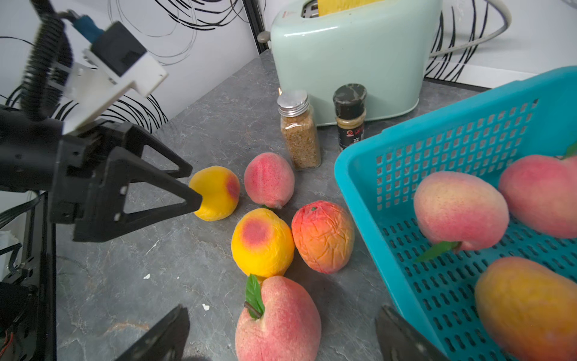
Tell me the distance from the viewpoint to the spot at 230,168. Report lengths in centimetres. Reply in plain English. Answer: The spot at 230,168 has a depth from the camera of 39.5 cm.
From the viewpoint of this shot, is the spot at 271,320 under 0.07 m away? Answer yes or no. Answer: No
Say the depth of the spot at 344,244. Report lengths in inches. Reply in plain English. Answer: The camera sees the spot at 344,244 at a depth of 8.1 in.
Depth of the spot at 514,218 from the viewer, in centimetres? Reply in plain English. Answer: The estimated depth of the spot at 514,218 from the camera is 22.2 cm.
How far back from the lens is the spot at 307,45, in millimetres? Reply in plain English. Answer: The spot at 307,45 is at a depth of 279 mm.
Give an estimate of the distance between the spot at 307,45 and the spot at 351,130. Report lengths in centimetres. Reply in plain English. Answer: The spot at 307,45 and the spot at 351,130 sit about 12.5 cm from each other.
